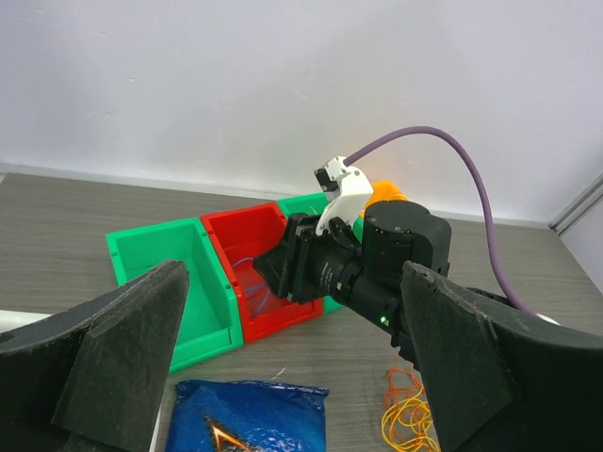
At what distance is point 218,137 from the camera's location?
0.63m

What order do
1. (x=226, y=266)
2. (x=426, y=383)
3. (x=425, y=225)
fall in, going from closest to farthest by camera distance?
(x=426, y=383) → (x=425, y=225) → (x=226, y=266)

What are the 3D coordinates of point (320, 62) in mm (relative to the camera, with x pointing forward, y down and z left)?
(557, -250, -28)

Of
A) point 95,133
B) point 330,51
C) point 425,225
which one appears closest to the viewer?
point 425,225

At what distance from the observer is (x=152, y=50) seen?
1.699 ft

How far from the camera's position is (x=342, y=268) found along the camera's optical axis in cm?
35.6

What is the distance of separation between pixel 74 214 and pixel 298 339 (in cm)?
39.1

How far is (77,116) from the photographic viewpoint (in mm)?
576

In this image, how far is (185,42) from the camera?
0.52 m

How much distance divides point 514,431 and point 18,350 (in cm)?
9.6

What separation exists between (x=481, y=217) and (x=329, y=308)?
499mm

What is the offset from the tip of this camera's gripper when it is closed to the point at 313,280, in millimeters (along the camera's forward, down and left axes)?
(242, 37, -15)

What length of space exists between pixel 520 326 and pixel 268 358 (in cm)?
43.5

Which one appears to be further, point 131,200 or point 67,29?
point 131,200

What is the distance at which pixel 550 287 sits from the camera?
0.71 m

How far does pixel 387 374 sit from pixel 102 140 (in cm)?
57.8

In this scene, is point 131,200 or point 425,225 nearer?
point 425,225

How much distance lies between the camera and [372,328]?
550 millimetres

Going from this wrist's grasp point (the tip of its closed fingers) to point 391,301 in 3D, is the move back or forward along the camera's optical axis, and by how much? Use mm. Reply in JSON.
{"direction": "forward", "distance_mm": 170}

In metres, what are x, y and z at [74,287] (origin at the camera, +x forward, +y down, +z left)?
(0.484, 0.079, 0.301)

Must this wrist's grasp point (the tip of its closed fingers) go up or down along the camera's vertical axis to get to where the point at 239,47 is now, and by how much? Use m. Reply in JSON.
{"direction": "up", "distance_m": 0.278}

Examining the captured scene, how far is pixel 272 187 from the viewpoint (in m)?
0.72

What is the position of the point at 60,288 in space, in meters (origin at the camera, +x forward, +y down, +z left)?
(0.478, 0.079, 0.316)

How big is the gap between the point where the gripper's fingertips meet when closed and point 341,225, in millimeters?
226

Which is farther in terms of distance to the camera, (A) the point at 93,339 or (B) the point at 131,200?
(B) the point at 131,200

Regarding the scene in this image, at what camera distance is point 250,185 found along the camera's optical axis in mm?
714

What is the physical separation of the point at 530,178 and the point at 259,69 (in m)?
0.61
